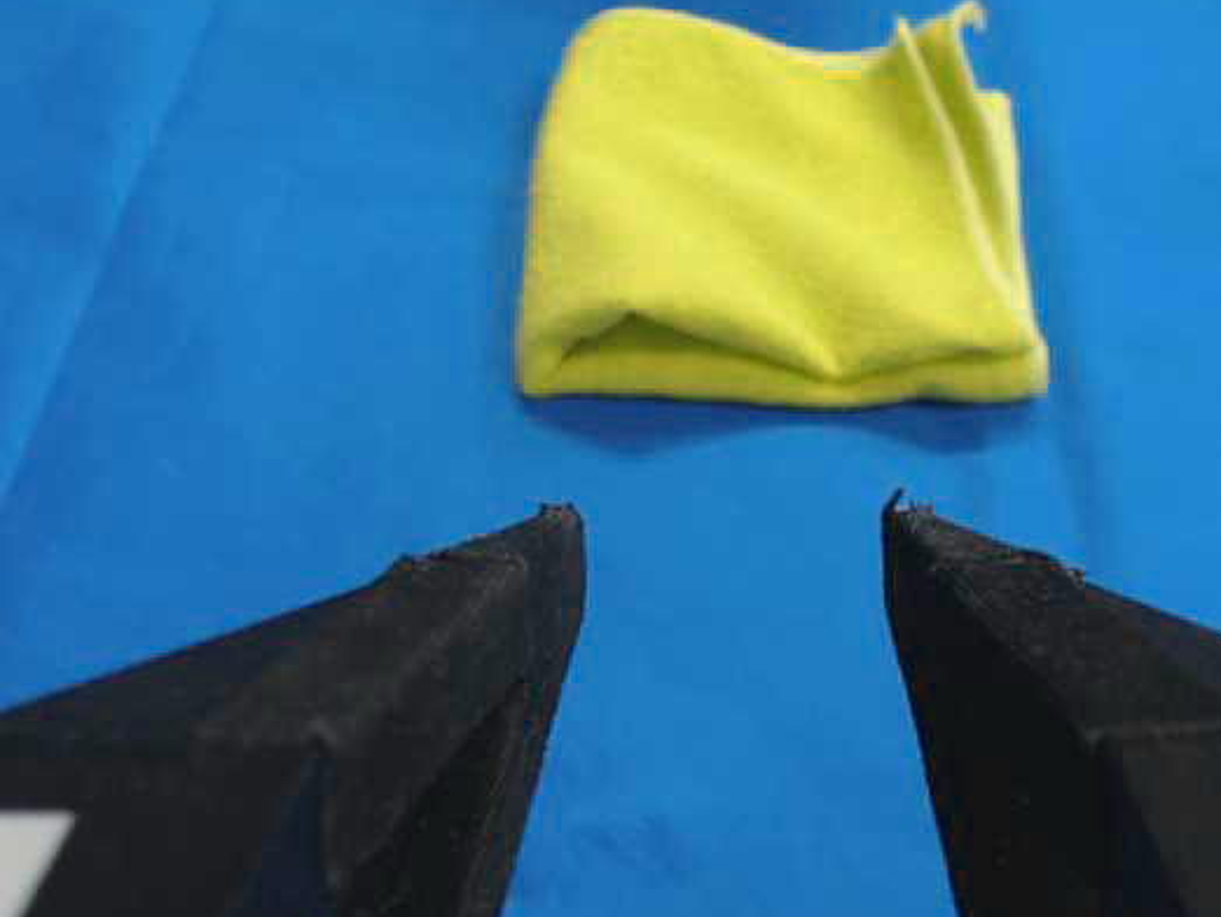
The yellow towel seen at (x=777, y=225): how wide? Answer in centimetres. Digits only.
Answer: 14
